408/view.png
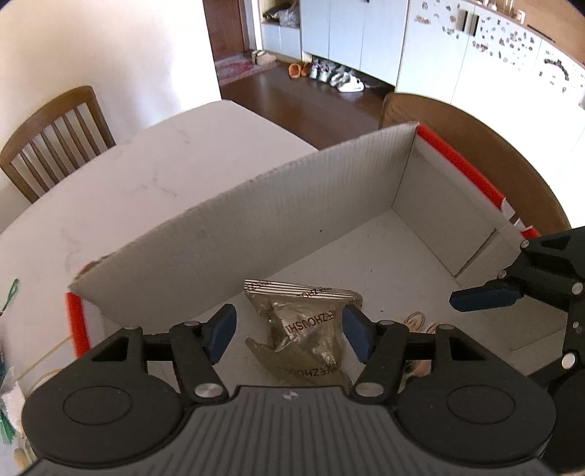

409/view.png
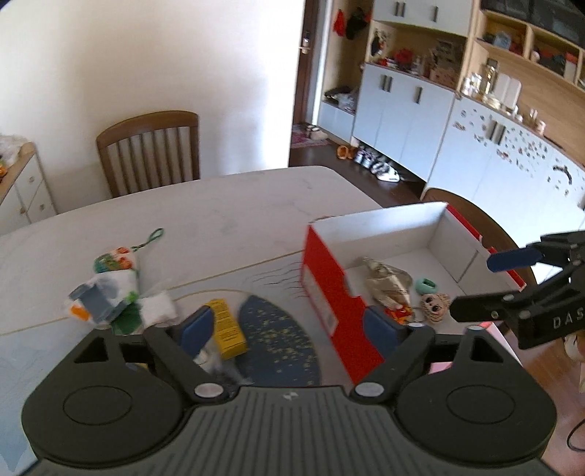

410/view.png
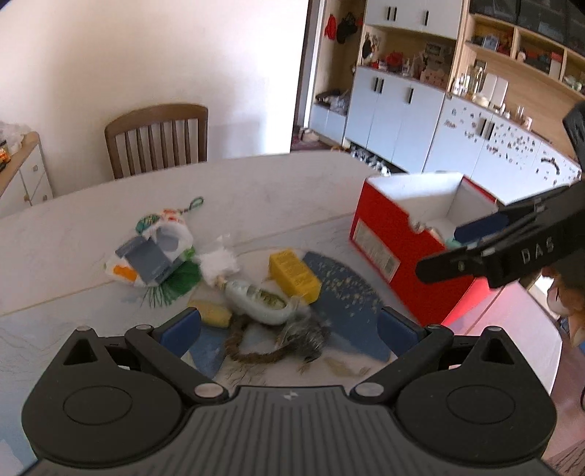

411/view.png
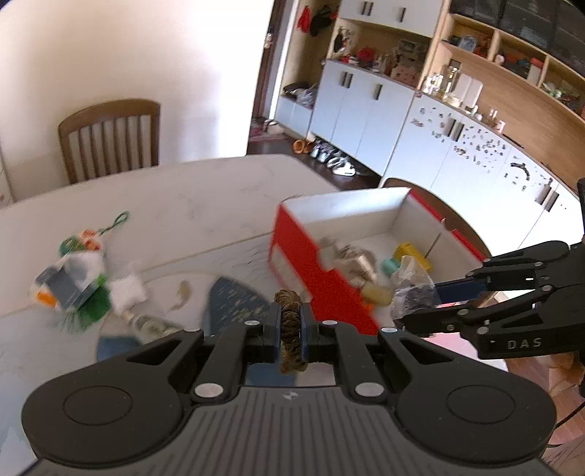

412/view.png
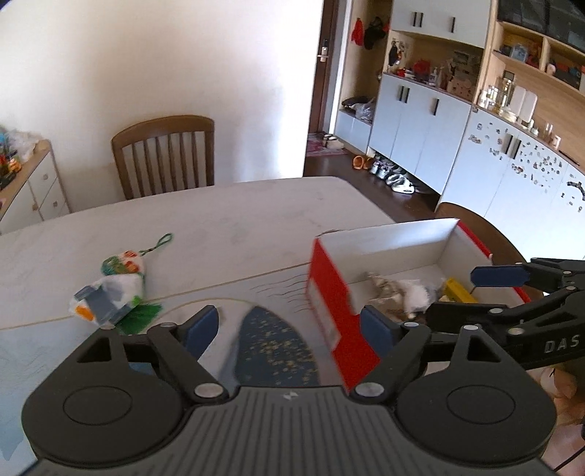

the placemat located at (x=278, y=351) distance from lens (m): 0.33
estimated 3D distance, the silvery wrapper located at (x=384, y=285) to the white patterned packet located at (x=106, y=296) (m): 0.39
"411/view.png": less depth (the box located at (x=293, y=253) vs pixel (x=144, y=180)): box located at (x=293, y=253)
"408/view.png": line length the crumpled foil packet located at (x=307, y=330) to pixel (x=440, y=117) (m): 0.42
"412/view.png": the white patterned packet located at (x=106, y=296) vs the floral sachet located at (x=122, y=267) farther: floral sachet
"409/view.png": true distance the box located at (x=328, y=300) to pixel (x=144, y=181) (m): 1.11
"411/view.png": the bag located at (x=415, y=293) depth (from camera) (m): 0.19
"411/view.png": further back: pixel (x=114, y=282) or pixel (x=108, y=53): pixel (x=108, y=53)
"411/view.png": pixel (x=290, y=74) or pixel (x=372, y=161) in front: pixel (x=372, y=161)
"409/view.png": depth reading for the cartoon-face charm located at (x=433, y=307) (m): 0.36
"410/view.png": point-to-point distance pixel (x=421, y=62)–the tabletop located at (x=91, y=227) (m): 2.72
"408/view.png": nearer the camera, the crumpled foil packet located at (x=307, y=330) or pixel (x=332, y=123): crumpled foil packet located at (x=307, y=330)
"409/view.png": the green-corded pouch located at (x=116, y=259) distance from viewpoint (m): 0.35
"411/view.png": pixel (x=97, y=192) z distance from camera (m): 0.45
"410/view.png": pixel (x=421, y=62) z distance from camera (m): 1.90
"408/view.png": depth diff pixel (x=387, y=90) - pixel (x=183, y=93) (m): 0.75
